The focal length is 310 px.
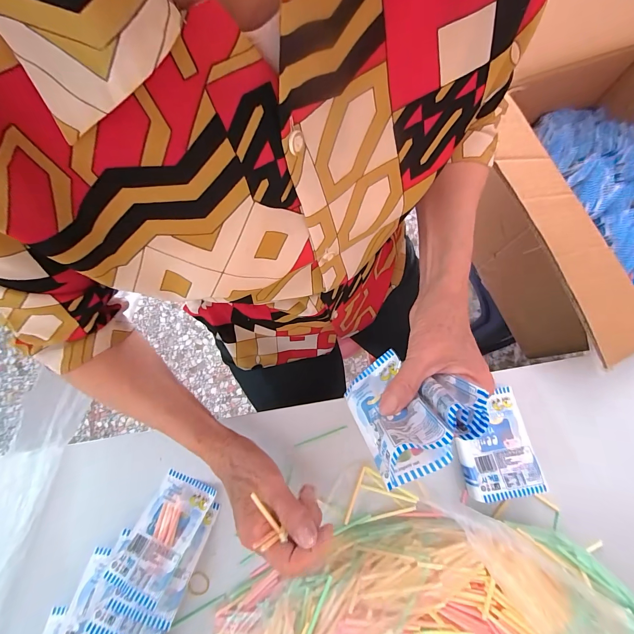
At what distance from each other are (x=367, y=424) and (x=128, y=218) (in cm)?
22.3

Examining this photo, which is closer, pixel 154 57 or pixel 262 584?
pixel 154 57

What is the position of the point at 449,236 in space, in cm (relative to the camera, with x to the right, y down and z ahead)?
(12.1, -7.3, 28.2)

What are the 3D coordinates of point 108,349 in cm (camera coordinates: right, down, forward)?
(-20.7, 3.2, 30.9)

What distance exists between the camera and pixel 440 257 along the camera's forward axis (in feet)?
0.93

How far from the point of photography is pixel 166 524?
0.32 meters

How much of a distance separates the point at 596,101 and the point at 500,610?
0.78 m

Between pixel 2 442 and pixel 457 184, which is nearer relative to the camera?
pixel 457 184

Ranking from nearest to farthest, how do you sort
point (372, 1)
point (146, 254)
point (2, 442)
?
1. point (372, 1)
2. point (146, 254)
3. point (2, 442)

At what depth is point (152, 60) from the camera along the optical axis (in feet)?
0.41

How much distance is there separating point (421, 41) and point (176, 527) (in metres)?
0.45

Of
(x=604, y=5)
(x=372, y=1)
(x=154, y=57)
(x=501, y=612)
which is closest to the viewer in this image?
(x=154, y=57)

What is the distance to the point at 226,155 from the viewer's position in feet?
0.61

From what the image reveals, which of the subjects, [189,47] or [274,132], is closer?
[189,47]

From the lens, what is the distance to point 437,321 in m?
0.24

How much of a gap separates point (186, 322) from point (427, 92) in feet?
3.53

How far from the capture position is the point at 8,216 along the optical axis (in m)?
0.15

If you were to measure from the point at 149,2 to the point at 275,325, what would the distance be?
1.019ft

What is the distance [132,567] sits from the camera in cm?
30.1

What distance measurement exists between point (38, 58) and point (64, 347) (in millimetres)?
243

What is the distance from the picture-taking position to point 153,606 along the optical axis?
0.937 feet

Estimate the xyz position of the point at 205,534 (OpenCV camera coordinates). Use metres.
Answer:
(-0.117, 0.229, 0.328)

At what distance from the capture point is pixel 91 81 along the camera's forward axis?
0.13 metres
